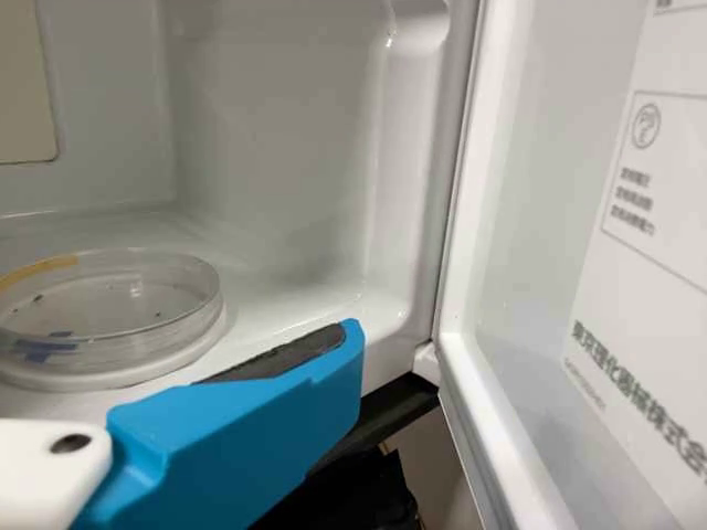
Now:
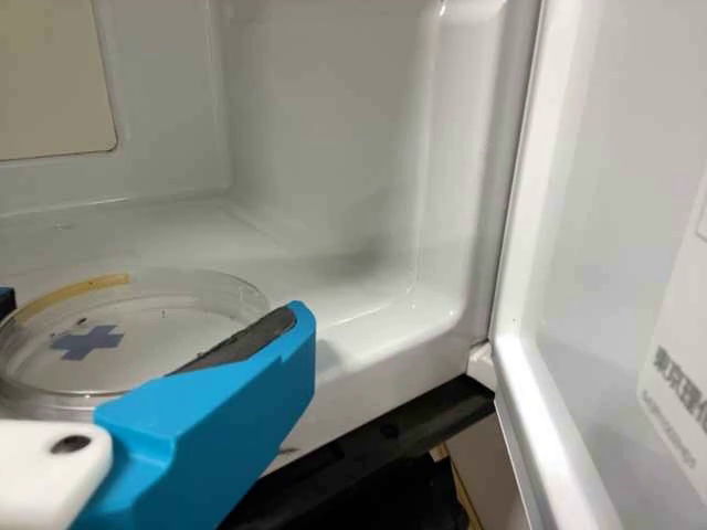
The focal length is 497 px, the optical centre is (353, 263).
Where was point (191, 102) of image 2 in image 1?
[136, 114]
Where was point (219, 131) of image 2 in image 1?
[164, 144]
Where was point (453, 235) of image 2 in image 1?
[400, 244]
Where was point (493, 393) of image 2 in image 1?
[437, 388]
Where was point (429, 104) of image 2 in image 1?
[377, 125]
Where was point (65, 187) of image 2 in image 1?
[1, 197]
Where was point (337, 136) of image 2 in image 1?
[288, 152]
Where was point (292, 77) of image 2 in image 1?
[242, 95]
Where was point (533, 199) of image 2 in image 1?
[470, 211]
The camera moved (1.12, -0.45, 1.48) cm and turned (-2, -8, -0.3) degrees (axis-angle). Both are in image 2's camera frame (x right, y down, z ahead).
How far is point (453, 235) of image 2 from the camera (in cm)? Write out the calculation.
Same point in image 1: (400, 244)
Lens distortion: small
Without the rotation = (400, 244) rotated by (2, 8, 0.3) degrees = (472, 226)
Shift in x = 472 - 453 = 19 px
Pixels from centre = 472 - 353 = 119 px
Depth = (focal length * move right - pixels from centre * move ahead) / shift = (497 * 1.12 - 119 * 1.48) / 19 = (556.64 - 176.12) / 19 = 380.52 / 19 = 20.0 cm
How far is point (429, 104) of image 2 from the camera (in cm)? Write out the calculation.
Same point in image 1: (377, 125)
Lens distortion: small
Without the rotation = (377, 125) rotated by (2, 8, 0.3) degrees = (449, 104)
Shift in x = 449 - 429 = 20 px
Pixels from centre = 449 - 353 = 96 px
Depth = (focal length * move right - pixels from centre * move ahead) / shift = (497 * 1.12 - 96 * 1.48) / 20 = (556.64 - 142.08) / 20 = 414.56 / 20 = 20.7 cm
